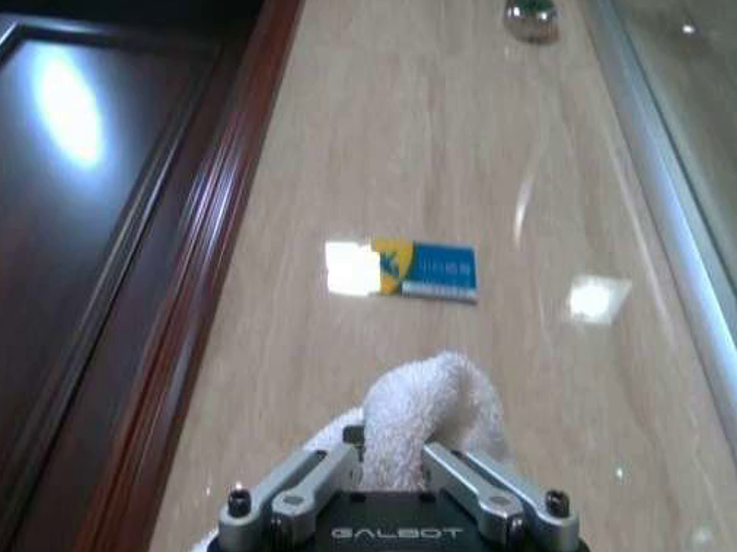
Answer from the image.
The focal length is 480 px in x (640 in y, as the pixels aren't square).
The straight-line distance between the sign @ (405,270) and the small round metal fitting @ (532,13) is 49.3 centimetres.
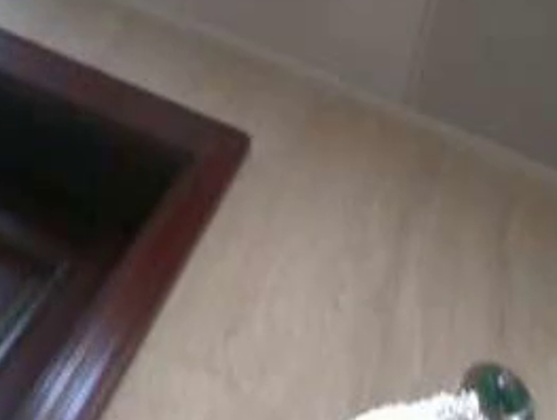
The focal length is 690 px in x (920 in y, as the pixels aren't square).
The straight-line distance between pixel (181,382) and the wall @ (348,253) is 28.2 centimetres.
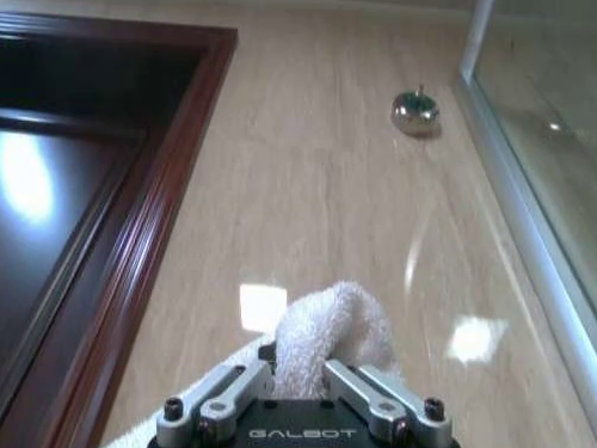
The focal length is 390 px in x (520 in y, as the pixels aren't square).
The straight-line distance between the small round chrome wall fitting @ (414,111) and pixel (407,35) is 34.4 centimetres.
